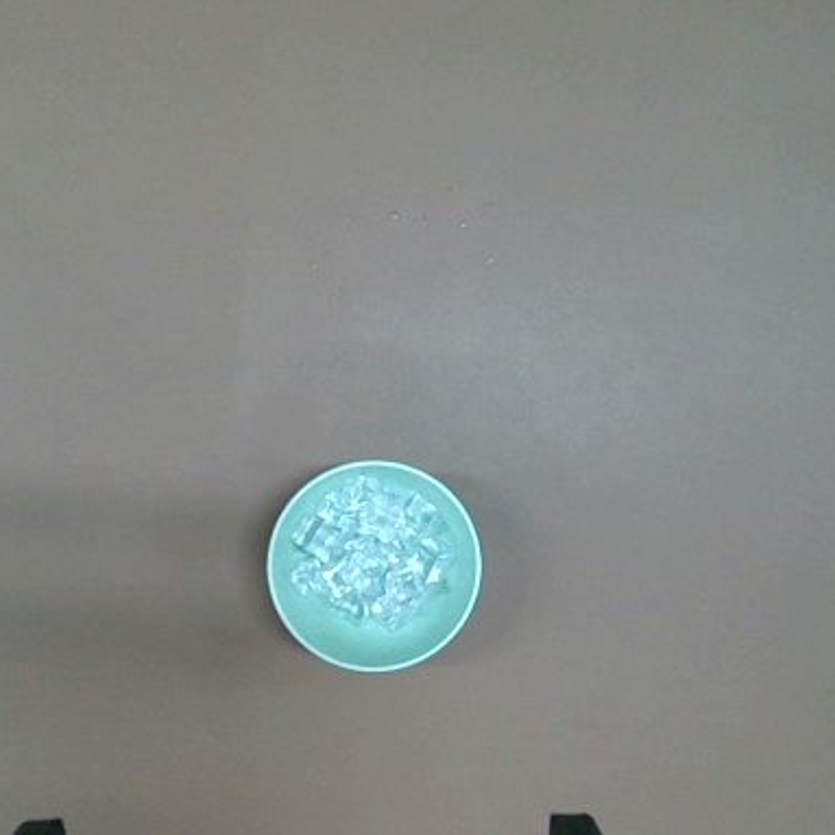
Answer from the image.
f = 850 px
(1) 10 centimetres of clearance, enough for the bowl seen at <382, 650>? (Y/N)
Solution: N.
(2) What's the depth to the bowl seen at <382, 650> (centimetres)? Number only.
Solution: 56.9
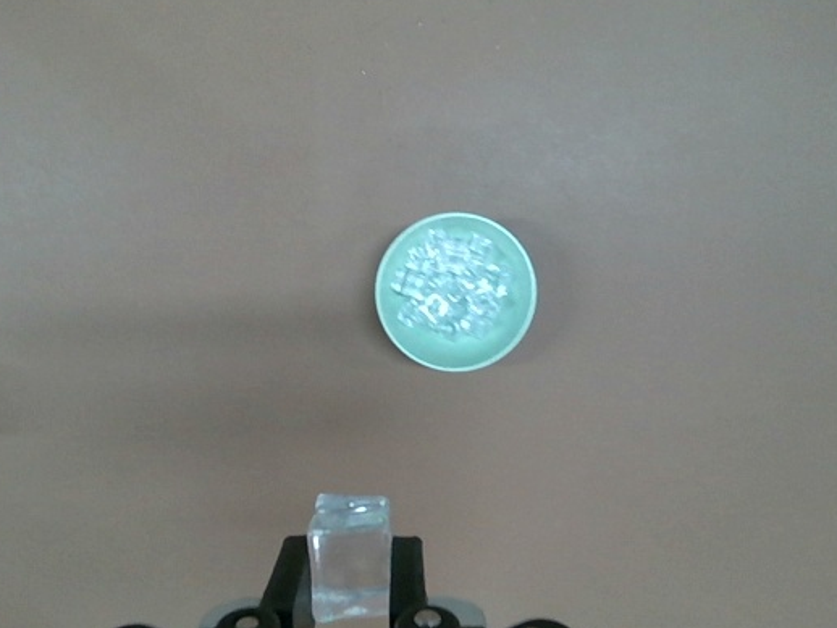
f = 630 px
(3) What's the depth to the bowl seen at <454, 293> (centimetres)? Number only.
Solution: 56.4
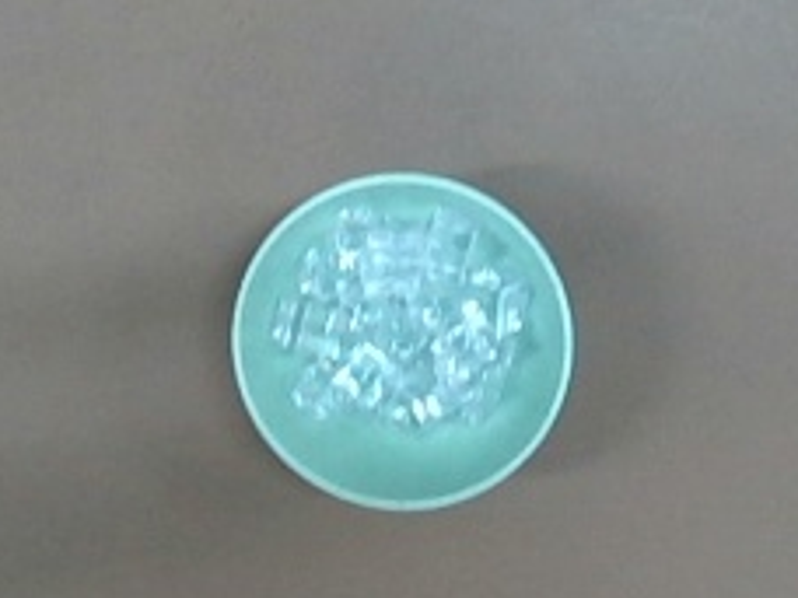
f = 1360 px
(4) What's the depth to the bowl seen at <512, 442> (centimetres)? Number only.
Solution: 56.8
